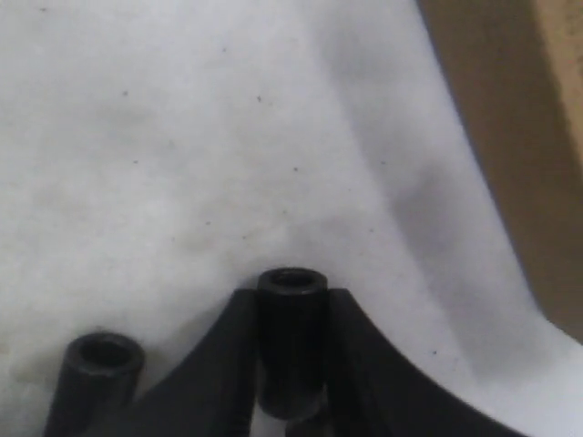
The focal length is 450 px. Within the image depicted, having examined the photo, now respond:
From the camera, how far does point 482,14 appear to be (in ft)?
0.287

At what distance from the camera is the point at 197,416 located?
0.210ft

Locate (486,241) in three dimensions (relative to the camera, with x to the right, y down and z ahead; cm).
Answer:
(5.9, 1.3, 13.8)

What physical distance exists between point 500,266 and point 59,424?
0.416ft

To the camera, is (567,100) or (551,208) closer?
(567,100)

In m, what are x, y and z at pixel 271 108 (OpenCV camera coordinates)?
(-0.006, -0.022, 0.112)

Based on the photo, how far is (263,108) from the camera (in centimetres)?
11.2

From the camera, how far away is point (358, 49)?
0.115m

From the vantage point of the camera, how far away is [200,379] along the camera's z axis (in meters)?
0.075

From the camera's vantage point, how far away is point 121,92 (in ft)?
0.336

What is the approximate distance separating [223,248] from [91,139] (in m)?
0.041

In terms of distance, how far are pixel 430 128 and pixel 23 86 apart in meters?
0.100

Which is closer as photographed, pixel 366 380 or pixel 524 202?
pixel 366 380

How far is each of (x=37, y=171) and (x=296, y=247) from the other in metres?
0.065

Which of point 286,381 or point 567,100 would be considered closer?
point 567,100

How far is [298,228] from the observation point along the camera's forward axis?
12.1 centimetres

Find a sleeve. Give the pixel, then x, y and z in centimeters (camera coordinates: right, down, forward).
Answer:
(291,337), at (0.0, 3.3, 10.5)

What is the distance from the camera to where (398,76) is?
4.68 inches
